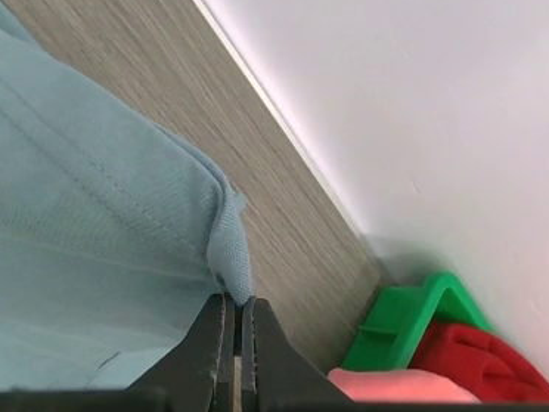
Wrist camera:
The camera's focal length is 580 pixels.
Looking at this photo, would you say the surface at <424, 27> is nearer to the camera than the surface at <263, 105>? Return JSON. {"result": true}
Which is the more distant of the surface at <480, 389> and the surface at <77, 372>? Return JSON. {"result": "surface at <480, 389>"}
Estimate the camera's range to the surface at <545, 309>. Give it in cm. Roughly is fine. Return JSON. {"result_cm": 42}
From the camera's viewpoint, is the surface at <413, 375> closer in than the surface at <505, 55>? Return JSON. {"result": false}
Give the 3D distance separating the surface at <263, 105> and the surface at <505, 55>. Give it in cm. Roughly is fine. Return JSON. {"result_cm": 16}
